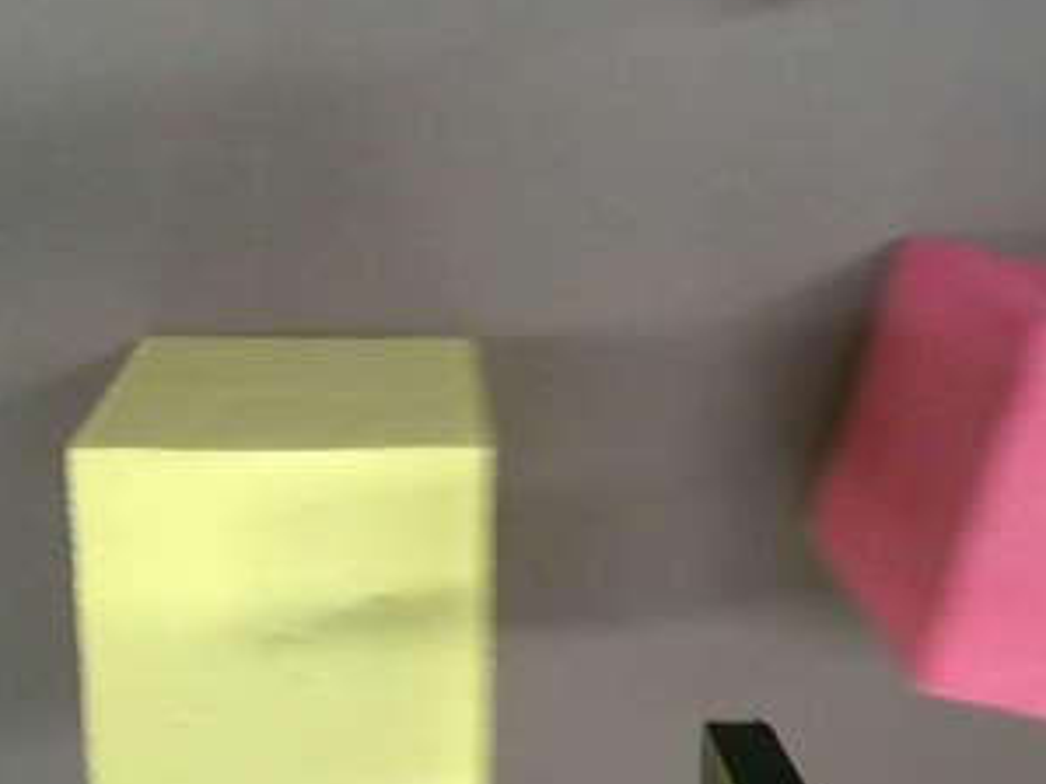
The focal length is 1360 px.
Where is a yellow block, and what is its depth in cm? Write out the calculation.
Position in the image: (281, 495)
Edge pixels: (75, 572), (491, 572)
Apparent size = 491 - 75 = 416 px
Physical size ~ 6.2 cm
Depth = focal length * physical size / apparent size = 1360 * 6.2 / 416 = 20.3 cm
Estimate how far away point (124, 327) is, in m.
0.26
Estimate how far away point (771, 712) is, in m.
0.27
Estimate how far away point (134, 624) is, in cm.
20.4
